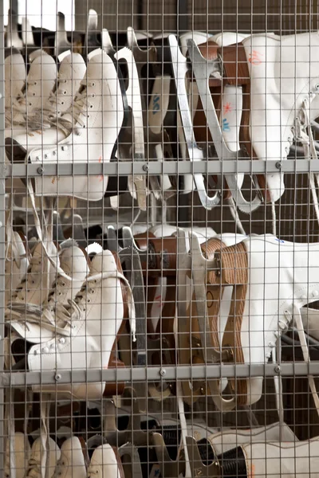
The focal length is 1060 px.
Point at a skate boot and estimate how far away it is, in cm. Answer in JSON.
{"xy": [86, 328], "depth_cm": 181.4}
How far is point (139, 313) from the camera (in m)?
1.86
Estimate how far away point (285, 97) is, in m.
1.86
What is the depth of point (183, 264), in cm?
187.7
